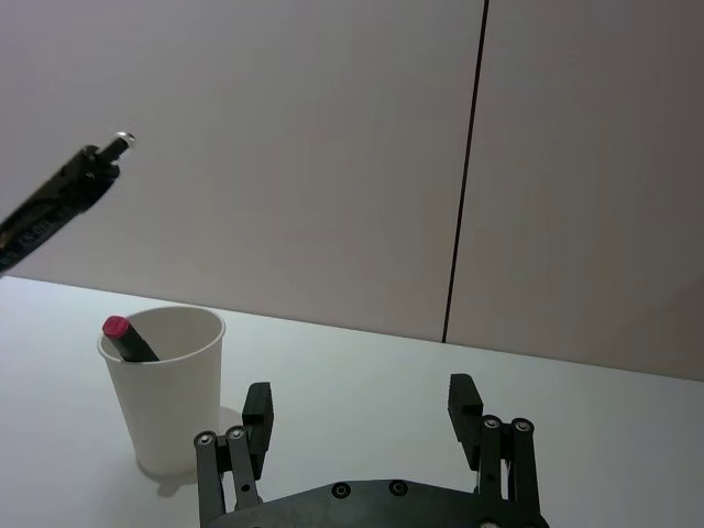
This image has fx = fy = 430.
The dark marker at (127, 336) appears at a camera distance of 27 centimetres.
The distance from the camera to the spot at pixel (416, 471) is 35 centimetres.
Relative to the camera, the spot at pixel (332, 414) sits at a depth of 41 centimetres.
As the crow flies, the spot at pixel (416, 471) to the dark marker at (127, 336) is 24 centimetres.
